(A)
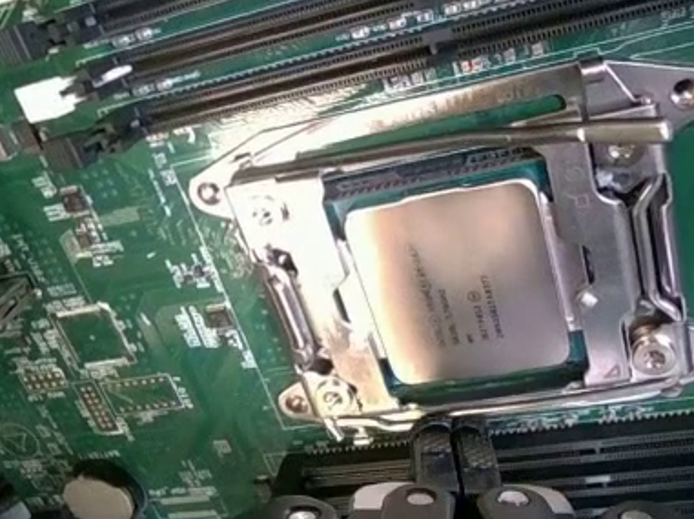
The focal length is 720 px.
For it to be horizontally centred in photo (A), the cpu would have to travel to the left.
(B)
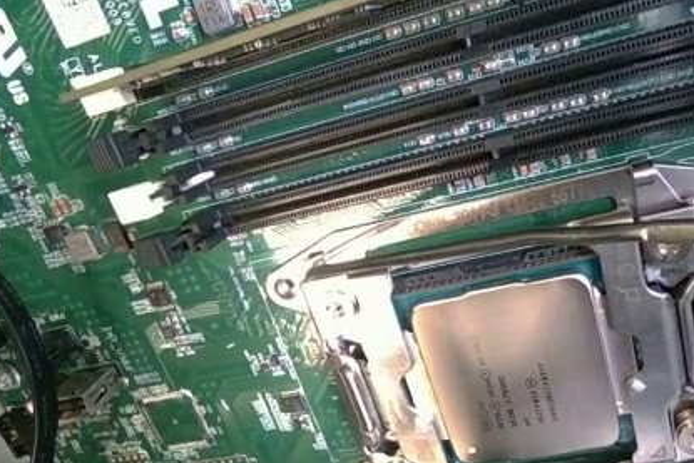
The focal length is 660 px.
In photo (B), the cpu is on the right.
